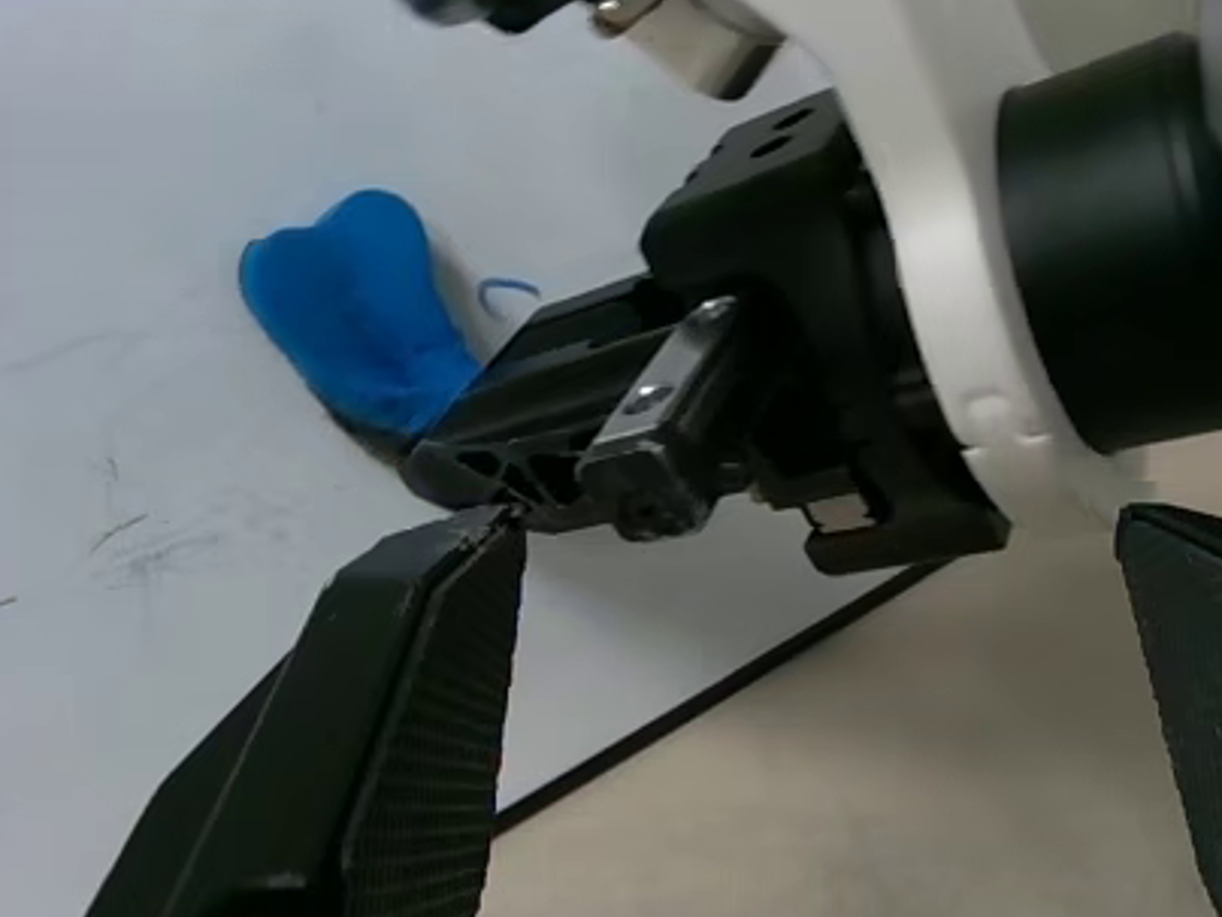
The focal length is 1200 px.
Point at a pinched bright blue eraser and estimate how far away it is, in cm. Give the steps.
Location: (343, 295)
Edges: (292, 360), (436, 290)
Apparent span = √((436 - 292)² + (360 - 290)²) = 160 px
Real span ≈ 3.1 cm
Distance from the camera = focal length × real span / apparent span = 1200 × 3.1 / 160 = 23.2 cm
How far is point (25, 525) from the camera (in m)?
0.213
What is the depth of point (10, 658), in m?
0.213
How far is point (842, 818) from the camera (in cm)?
26.0
